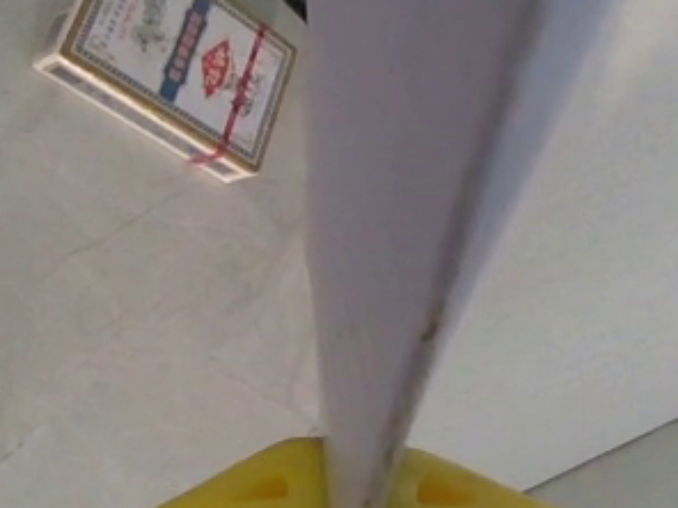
Question: Depth to the spot at 285,3, please. A rough figure will do. Spell it out.
Answer: thirty-eight centimetres

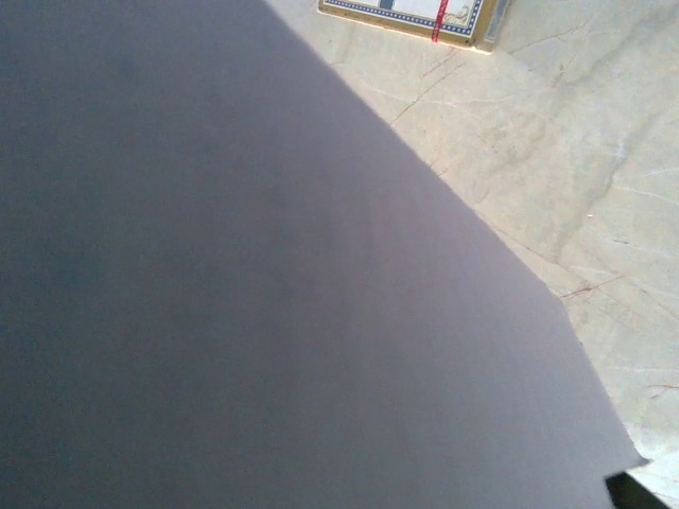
Question: Depth to the spot at 452,35, please. A rough figure will do. Spell it out.
Answer: sixteen centimetres

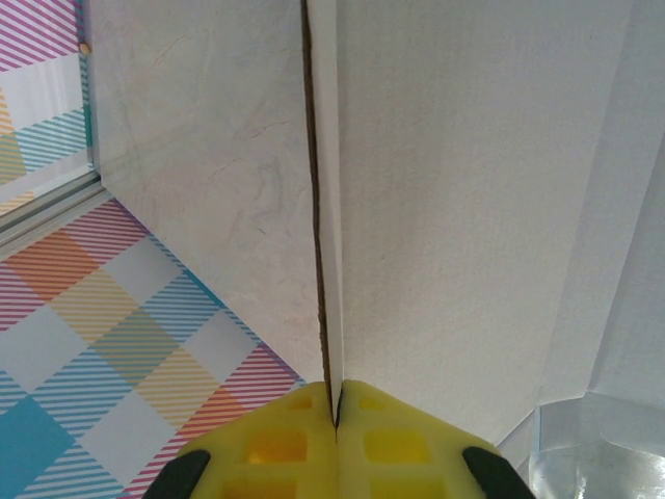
Question: Depth to the spot at 104,138, please. A rough figure will do. Spell it out.
Answer: fifty-three centimetres

